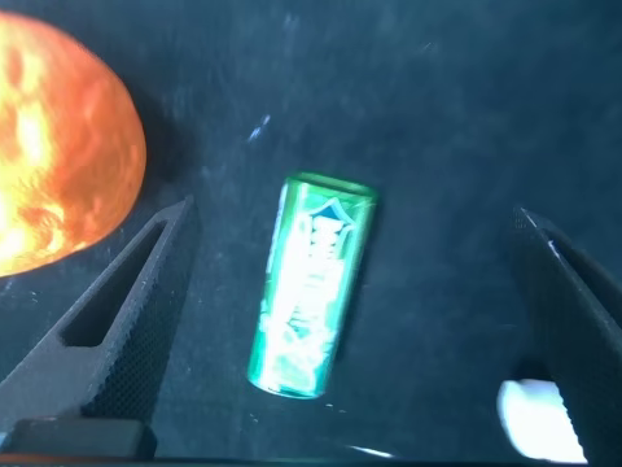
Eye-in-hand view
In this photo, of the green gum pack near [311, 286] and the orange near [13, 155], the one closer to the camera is the orange.
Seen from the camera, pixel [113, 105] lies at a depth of 5 in.
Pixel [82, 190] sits 4 in from the camera.
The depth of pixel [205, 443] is 7 in.
